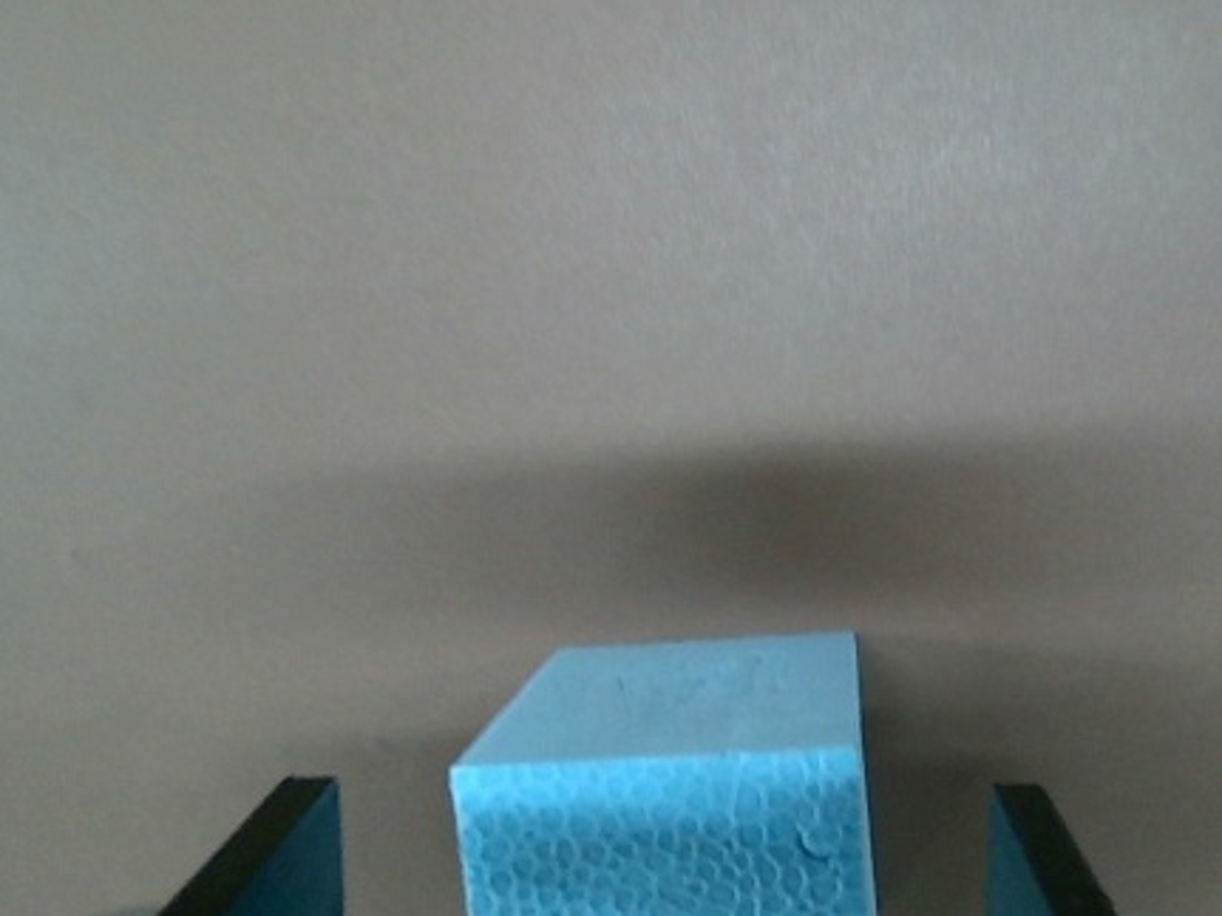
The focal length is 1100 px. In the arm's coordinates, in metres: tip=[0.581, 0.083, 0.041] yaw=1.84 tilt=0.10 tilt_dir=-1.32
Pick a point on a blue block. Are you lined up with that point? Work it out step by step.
Blue block: pixel (673, 877)
Where the gripper would land: (668, 804)
Error right in the picture ≈ 0.003 m
Error up in the picture ≈ -0.003 m
Picture right, in the arm's axes = (cos(yaw), sin(yaw)) = (cos(1.84), sin(1.84)) = (-0.266, 0.964)
Picture up, in the arm's axes = (-sin(yaw), cos(yaw)) = (-0.964, -0.266)
Move = error right × picture right + error up × picture up = 0.003 × (-0.266, 0.964) + (-0.003) × (-0.964, -0.266) = (0.002, 0.004) m
Goal = tip + move = (0.581, 0.083) + (0.002, 0.004) = (0.583, 0.087) m
Distance to move = √(0.002² + 0.004²) = 0.004 m
Lined up (within 0.02 m)? 0.004 < 0.02, so yes
